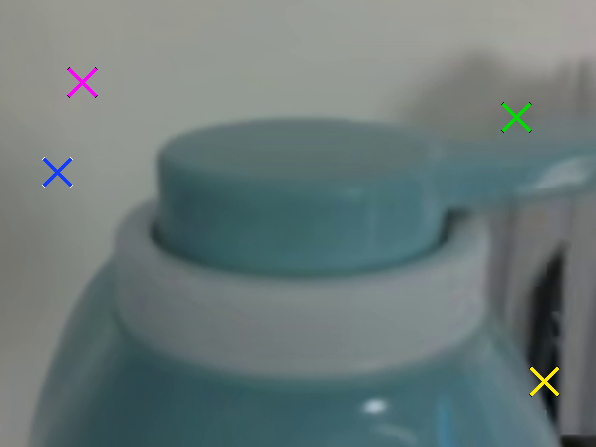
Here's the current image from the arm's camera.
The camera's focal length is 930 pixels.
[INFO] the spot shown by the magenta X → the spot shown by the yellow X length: 15.6 cm
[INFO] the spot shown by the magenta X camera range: 26.5 cm
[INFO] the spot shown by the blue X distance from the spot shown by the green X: 13.1 cm
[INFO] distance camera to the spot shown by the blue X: 26.7 cm
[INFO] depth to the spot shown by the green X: 26.7 cm
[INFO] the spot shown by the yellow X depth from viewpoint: 27.1 cm
